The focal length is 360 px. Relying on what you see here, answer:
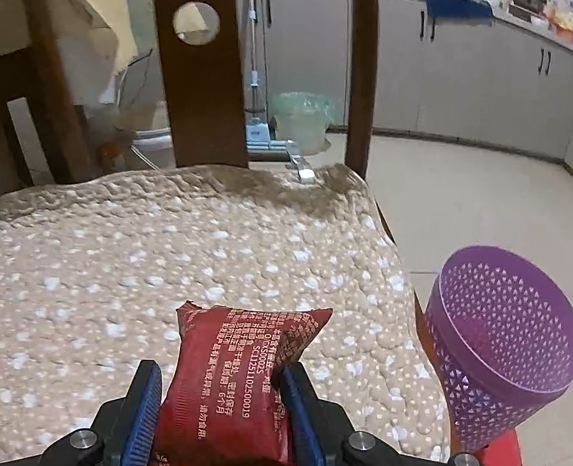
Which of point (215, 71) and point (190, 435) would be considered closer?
point (190, 435)

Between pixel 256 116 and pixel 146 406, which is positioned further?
pixel 256 116

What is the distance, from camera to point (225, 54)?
1.195 ft

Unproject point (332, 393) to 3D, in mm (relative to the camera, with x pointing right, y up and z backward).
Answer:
(36, -111, -237)

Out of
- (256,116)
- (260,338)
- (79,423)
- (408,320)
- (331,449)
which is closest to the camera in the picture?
(331,449)

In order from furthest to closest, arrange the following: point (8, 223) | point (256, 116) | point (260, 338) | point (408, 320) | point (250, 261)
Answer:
1. point (256, 116)
2. point (8, 223)
3. point (250, 261)
4. point (408, 320)
5. point (260, 338)

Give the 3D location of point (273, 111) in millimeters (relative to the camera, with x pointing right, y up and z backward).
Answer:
(-40, 499, -1441)

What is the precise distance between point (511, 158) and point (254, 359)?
2.097m

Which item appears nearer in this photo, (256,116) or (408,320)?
(408,320)

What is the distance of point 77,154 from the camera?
0.400 meters

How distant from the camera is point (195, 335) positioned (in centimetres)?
10.9

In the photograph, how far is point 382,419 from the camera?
0.219m

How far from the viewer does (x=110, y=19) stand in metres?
0.394

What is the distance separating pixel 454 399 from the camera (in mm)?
312

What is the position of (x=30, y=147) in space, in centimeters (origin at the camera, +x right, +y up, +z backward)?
(-110.8, 42.3, -128.9)

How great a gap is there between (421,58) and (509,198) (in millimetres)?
709

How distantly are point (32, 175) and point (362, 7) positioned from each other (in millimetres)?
1508

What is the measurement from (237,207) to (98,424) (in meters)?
0.372

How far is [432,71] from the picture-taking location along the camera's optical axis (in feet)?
4.864

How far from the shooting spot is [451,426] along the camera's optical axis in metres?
0.223

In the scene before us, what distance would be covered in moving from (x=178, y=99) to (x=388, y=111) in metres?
1.438

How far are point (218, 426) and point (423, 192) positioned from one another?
53.53 inches

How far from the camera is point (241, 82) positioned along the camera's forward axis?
384 mm
